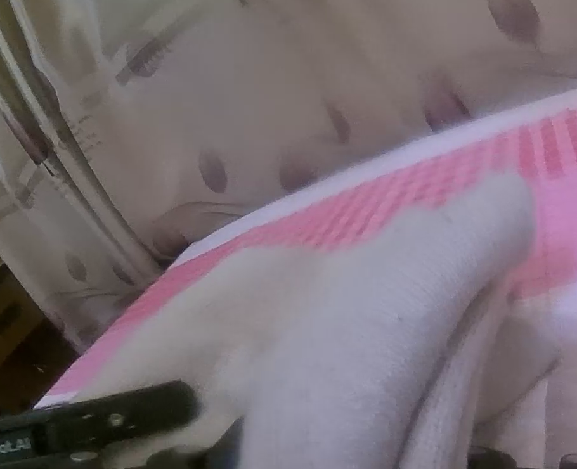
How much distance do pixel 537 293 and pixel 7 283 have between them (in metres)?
1.114

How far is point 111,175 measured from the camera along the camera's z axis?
2.500ft

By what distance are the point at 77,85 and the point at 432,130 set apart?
1.834ft

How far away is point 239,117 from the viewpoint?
0.675 meters

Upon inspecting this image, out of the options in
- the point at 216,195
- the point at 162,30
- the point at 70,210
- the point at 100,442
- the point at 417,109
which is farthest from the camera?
the point at 70,210

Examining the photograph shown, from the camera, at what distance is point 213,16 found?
0.604 m

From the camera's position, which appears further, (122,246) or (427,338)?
(122,246)

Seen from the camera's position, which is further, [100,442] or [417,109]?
[417,109]

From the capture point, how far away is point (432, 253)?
0.351ft

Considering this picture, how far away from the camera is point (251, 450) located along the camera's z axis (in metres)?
0.091

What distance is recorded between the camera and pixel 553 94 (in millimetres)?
468

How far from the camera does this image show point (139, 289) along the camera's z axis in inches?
33.28

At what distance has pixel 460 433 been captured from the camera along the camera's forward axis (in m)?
0.084

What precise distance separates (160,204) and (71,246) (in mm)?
370

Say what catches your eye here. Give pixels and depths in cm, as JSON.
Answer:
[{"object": "black bar", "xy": [51, 437], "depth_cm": 14.7}]

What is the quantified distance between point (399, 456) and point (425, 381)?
0.017 meters

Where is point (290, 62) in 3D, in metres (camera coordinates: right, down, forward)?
(-0.001, -0.229, 0.595)

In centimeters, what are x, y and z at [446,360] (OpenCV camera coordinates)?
(3.5, 2.7, 9.6)
